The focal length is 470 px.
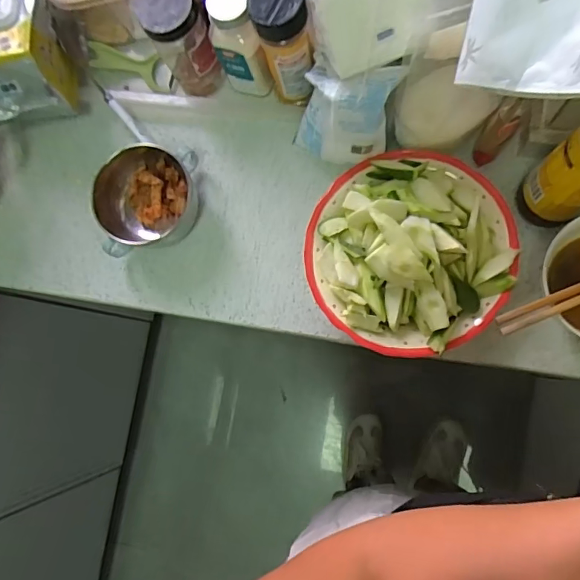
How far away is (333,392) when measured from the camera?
1.32 metres

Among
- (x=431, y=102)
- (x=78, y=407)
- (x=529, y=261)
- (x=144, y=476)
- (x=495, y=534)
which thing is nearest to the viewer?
(x=495, y=534)

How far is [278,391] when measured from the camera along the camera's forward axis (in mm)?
1303

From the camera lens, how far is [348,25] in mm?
393

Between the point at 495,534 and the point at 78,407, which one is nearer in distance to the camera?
the point at 495,534

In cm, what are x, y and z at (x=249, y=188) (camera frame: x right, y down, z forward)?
(-4.6, -11.7, 55.8)

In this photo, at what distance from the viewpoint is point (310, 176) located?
54.7cm

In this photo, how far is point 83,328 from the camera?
1.05 m

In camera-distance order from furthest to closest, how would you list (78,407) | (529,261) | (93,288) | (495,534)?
(78,407)
(93,288)
(529,261)
(495,534)

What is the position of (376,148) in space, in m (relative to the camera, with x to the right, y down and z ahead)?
(0.088, -0.143, 0.484)

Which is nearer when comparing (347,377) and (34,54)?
(34,54)

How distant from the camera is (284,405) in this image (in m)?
1.29

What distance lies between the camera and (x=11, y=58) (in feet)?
1.67

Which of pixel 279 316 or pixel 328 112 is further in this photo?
pixel 279 316

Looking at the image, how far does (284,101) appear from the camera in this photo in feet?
1.84

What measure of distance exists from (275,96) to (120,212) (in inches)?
8.79

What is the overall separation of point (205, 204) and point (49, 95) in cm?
20.0

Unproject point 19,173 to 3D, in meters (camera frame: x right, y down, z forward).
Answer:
(-0.334, -0.143, 0.611)

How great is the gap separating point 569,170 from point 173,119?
436 mm

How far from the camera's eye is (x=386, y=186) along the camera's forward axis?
47.5 centimetres

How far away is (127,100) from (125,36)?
91 millimetres

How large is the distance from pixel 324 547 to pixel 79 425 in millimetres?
937

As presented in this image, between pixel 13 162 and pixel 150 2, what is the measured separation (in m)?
0.27
